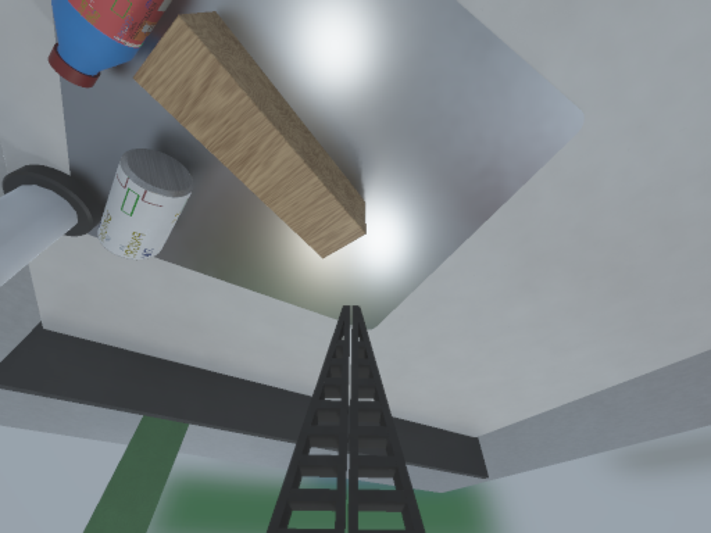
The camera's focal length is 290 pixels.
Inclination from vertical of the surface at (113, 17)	60°
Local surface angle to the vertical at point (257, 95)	1°
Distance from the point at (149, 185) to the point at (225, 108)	12.0 cm
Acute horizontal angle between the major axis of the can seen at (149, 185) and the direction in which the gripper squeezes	51°
